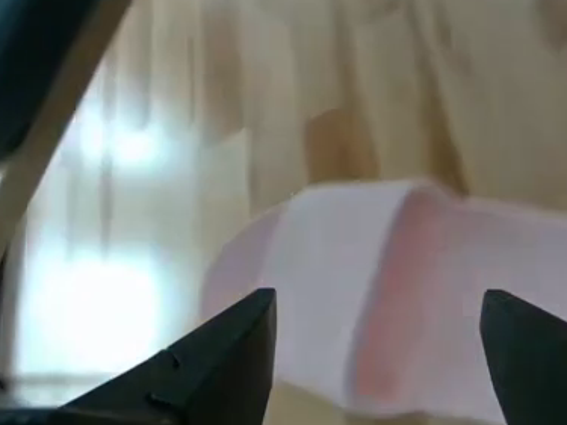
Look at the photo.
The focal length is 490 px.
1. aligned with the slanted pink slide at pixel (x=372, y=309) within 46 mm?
No.
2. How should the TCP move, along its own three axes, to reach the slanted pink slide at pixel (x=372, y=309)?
Right: 4 mm; down: 71 mm; forward: 130 mm.
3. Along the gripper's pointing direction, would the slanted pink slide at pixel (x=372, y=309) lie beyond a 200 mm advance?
No.
